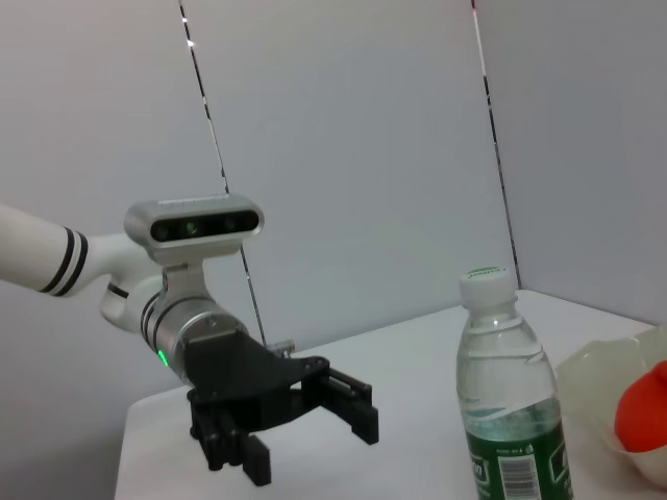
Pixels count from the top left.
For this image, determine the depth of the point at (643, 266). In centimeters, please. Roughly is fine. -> Approx. 71 centimeters
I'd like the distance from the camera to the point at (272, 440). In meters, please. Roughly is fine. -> Approx. 0.64 meters
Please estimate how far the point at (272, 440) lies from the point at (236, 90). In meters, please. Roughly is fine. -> Approx. 0.46 meters
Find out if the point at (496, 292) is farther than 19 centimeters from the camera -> Yes
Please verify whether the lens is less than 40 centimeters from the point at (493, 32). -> No
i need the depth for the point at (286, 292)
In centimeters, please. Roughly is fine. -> Approx. 90 centimeters
